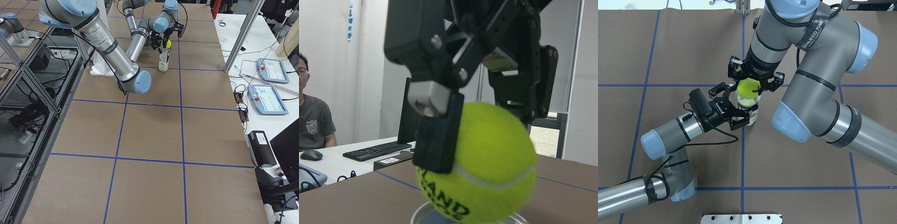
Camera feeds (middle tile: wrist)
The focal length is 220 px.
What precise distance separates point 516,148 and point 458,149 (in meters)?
0.031

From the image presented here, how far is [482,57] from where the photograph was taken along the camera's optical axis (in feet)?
0.378

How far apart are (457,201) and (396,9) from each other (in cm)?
9.3

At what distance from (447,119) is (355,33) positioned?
2605 mm

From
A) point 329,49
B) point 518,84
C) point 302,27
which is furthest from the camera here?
point 329,49

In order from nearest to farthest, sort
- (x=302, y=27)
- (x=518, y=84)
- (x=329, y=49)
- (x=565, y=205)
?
(x=518, y=84)
(x=565, y=205)
(x=302, y=27)
(x=329, y=49)

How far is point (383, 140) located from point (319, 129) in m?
0.426

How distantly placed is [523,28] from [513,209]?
0.111m

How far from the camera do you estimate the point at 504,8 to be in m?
0.115

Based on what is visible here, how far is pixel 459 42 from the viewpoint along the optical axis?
4.38 inches

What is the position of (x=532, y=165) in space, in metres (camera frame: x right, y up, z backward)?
(0.046, -0.029, -0.119)

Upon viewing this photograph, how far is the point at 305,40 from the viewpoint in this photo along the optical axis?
2127 mm

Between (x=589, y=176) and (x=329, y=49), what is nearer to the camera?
(x=589, y=176)

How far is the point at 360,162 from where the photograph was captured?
111.0cm

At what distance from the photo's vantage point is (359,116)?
248.2 cm

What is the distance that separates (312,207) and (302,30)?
2.189m

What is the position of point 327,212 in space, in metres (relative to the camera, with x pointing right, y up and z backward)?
(-0.272, -0.223, -0.485)

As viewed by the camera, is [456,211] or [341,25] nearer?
[456,211]

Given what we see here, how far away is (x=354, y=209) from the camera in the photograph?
1.665 ft

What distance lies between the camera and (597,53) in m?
1.982

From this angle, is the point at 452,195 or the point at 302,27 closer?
the point at 452,195

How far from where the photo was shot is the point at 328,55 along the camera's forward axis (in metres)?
2.341

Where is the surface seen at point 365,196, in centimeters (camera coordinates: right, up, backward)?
(-21.8, -22.1, -57.0)
